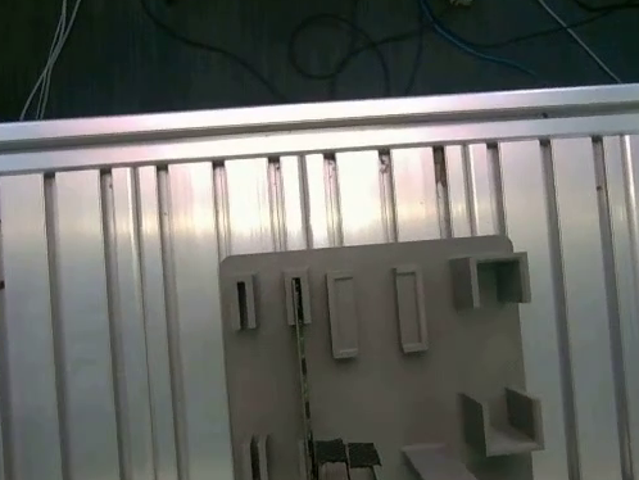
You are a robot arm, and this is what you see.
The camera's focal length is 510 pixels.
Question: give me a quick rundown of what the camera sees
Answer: A flat grey plate with raised slots and holders is in the lower part of the view, with a thin greenish strip standing in one of the slots and two small dark textured tips at the bottom edge. Shiny grooved metal surrounds it. Past the far edge it's dark, with some loose cables lying around.

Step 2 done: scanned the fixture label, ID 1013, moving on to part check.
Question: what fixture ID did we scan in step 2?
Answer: The fixture ID was 1013.

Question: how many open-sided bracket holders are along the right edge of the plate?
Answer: There are two.

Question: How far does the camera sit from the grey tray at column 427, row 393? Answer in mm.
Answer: about 350 mm

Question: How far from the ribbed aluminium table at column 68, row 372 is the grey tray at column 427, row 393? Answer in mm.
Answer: about 251 mm

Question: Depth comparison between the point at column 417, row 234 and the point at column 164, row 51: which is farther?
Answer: the point at column 164, row 51

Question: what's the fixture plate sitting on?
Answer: It's on a silver, ribbed metal table that looks like slotted aluminium profile.

